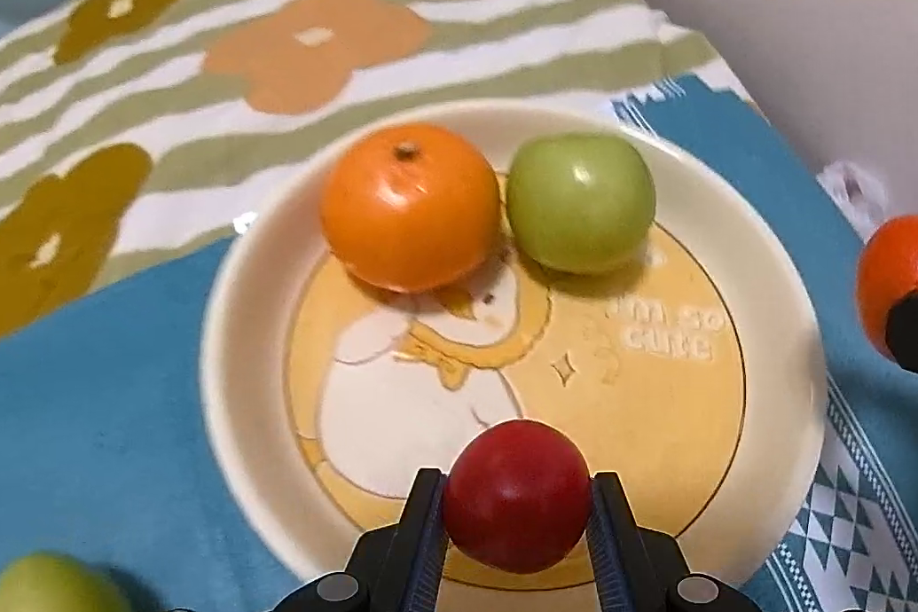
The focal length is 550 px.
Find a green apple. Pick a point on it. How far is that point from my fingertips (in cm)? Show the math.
Where the fingertips would meet: pixel (518, 489), depth ≈ 13.1 cm
Green apple: pixel (581, 201), depth ≈ 17.0 cm
Ahead = object depth - fingertip depth = 17.0 - 13.1 = 3.9 cm
Right of the fingertips ≈ 2.0 cm
Down from the fingertips ≈ -8.1 cm
Straight-line distance = sqrt(ahead^2 + right^2 + down^2) = sqrt(3.9^2 + 2.0^2 + (-8.1)^2) = 9.2 cm
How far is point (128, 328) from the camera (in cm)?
18.3
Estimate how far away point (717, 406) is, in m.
0.183
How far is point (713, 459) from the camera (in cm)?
17.3
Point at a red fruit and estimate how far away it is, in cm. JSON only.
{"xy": [519, 497], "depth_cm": 10.3}
